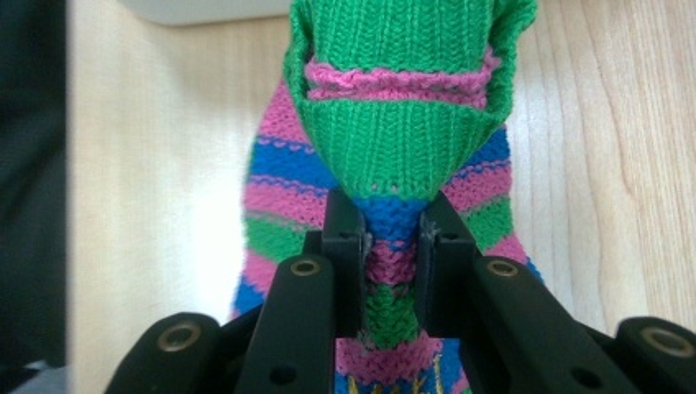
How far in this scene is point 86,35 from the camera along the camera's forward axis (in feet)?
0.56

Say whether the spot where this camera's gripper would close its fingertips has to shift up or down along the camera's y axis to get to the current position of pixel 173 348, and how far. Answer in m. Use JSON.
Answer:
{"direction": "down", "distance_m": 0.017}

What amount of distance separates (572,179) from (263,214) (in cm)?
13.7

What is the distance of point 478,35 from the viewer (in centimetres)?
8.8

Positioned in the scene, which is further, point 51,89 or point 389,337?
point 51,89

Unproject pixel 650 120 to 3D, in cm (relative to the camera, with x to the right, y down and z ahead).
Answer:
(13.8, -3.5, 16.2)

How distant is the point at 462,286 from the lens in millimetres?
77

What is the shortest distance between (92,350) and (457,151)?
179 millimetres

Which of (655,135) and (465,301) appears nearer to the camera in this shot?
(465,301)

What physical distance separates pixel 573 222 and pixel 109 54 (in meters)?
0.23

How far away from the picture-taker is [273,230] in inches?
4.86

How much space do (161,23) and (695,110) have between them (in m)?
0.25

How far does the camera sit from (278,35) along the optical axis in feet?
0.56

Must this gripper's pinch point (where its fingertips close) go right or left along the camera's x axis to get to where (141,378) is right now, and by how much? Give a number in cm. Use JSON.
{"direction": "left", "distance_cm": 3.8}

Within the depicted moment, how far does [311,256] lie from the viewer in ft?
0.25

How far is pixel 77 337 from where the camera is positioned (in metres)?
0.16

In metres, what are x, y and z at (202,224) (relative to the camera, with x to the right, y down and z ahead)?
(-0.066, 0.013, 0.164)

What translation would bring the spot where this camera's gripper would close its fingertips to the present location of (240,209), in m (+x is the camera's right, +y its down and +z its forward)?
(-0.058, -0.001, 0.052)

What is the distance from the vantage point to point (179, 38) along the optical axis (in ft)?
0.56

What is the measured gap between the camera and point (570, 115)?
16.3 centimetres

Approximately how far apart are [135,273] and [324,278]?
0.13 metres

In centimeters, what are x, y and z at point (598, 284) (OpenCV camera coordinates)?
(11.1, 3.9, 15.7)

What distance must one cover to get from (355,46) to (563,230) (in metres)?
0.13

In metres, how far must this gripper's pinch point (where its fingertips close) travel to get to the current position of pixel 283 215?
0.03

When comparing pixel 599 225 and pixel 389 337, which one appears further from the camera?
pixel 599 225
